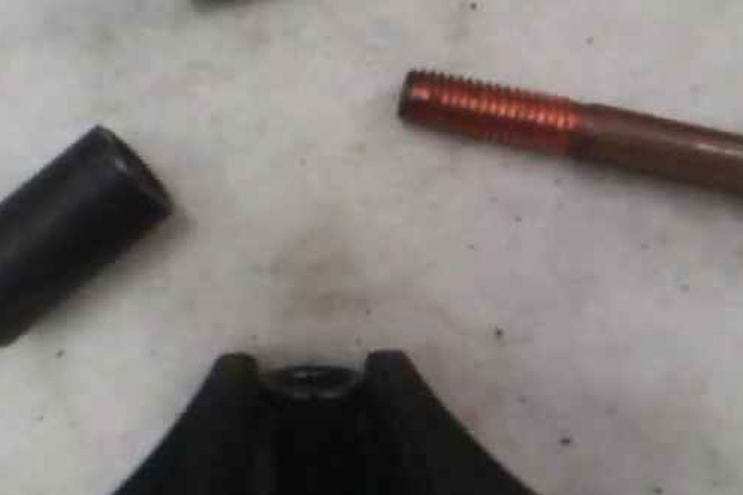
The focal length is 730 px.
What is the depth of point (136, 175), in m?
0.10
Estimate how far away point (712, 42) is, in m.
0.11
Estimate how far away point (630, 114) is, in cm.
10.5
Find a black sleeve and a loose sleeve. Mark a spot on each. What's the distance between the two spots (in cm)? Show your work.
Black sleeve: pixel (310, 455), depth ≈ 10.3 cm
Loose sleeve: pixel (47, 238), depth ≈ 9.8 cm
Difference across the image ≈ 4.6 cm
Depth difference = 10.3 − 9.8 = 0.5 cm
Total distance = √(difference across the image² + depth difference²) = √(4.6² + 0.5²) = 4.6 cm
